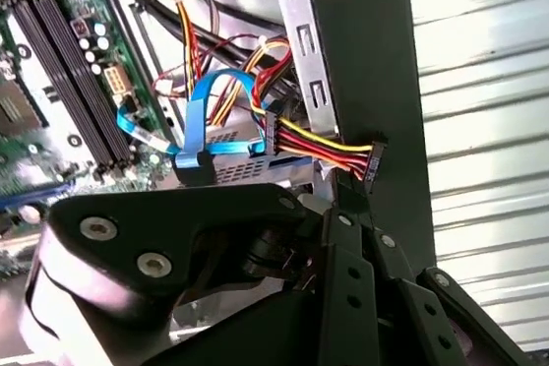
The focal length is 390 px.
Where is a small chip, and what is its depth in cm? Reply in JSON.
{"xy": [18, 115], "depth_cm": 32.9}
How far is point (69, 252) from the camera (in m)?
0.07
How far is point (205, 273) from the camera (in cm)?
10.2
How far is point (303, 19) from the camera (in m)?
0.15
